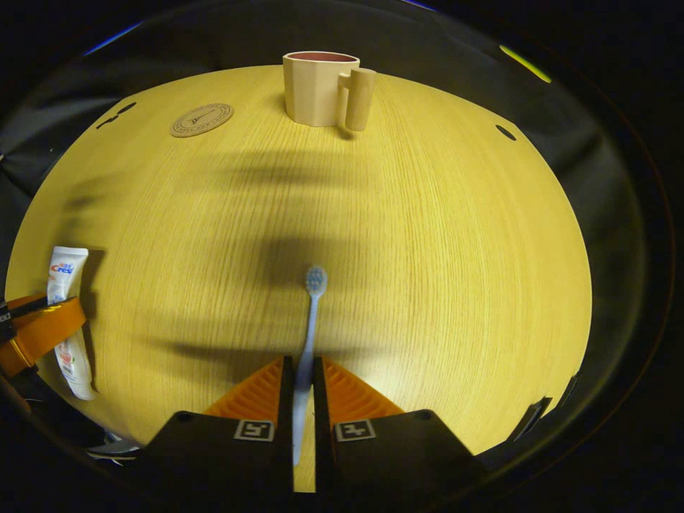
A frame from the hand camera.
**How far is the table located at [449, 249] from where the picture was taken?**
16.9 cm

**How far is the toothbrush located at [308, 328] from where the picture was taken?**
13.2 cm

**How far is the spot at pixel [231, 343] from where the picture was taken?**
12.2 cm

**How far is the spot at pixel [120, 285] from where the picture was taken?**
11.8 cm

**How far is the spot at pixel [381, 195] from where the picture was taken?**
17.8 cm

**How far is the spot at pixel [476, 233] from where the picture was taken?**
18.1 cm

